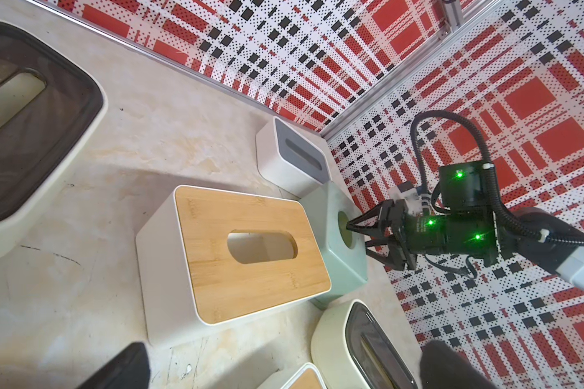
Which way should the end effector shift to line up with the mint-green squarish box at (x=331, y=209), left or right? right
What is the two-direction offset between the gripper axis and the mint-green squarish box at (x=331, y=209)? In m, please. right 0.083; down 0.150
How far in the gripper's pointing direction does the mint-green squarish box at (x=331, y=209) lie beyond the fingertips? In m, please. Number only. 0.366
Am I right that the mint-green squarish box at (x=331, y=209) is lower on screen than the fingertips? no
